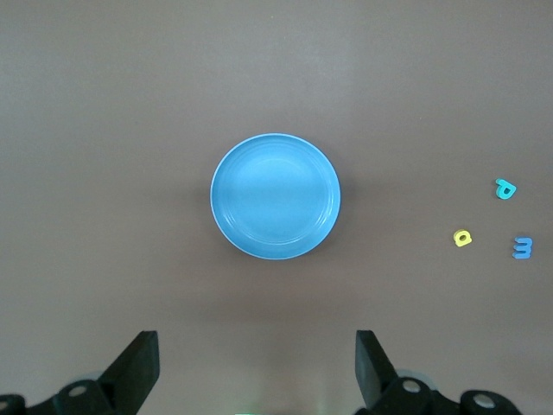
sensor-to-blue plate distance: 0.53 m
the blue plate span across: 0.20 m
